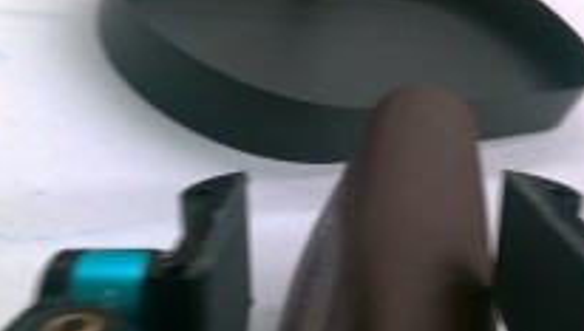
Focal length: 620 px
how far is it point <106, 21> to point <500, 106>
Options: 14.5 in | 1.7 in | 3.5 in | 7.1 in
7.1 in
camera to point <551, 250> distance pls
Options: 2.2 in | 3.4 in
3.4 in
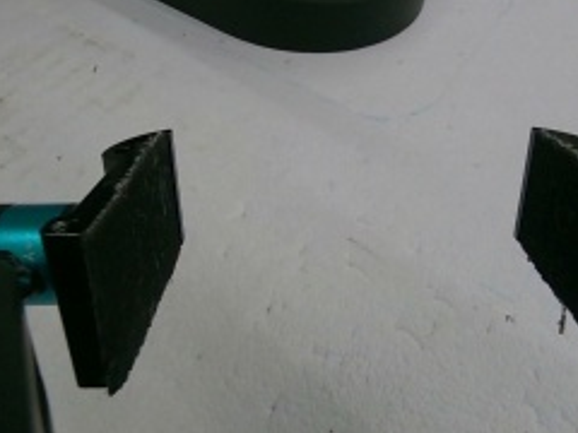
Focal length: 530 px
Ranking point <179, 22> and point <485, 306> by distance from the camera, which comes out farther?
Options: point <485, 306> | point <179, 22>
point <179, 22>
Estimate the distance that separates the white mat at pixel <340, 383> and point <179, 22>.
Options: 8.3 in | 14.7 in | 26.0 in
8.3 in
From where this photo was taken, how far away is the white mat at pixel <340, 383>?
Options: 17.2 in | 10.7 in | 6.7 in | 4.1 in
6.7 in
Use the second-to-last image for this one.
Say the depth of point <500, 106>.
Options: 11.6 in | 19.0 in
11.6 in
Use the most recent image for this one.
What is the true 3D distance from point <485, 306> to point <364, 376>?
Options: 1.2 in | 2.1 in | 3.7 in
2.1 in
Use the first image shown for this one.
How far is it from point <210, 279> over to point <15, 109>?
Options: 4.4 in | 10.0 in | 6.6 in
6.6 in
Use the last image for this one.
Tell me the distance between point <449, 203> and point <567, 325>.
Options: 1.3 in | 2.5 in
2.5 in
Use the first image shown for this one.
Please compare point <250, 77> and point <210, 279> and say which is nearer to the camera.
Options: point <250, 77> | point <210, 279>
point <210, 279>
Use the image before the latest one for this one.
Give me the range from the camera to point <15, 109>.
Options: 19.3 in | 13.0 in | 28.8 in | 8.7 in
8.7 in
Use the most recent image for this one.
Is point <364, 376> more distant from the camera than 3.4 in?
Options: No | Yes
Yes
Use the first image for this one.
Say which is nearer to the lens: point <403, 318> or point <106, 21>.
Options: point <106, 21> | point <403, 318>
point <403, 318>
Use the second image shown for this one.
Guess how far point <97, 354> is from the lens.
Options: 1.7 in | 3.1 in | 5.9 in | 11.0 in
3.1 in
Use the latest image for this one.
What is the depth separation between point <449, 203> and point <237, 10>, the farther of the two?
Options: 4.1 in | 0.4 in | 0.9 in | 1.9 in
1.9 in
